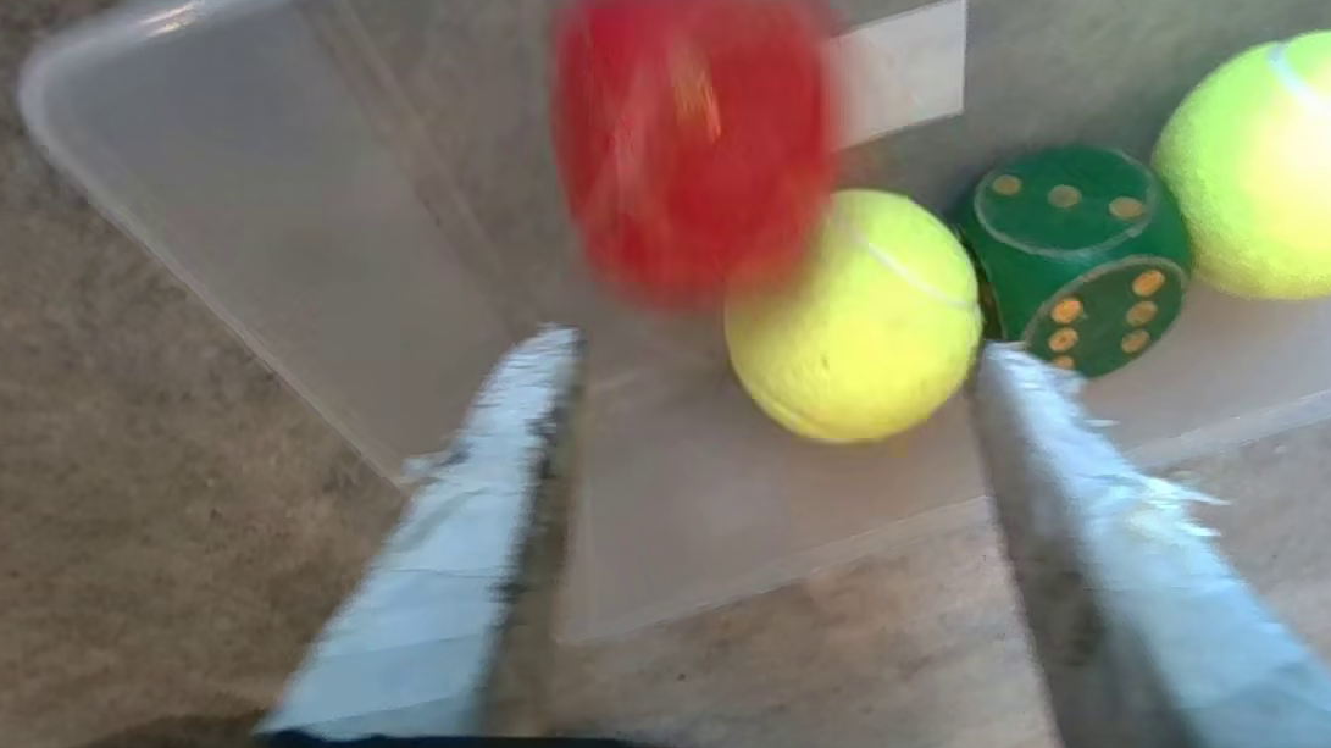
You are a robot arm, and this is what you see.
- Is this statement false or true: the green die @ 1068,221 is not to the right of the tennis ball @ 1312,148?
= true
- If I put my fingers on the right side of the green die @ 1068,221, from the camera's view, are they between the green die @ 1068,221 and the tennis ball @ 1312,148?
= yes
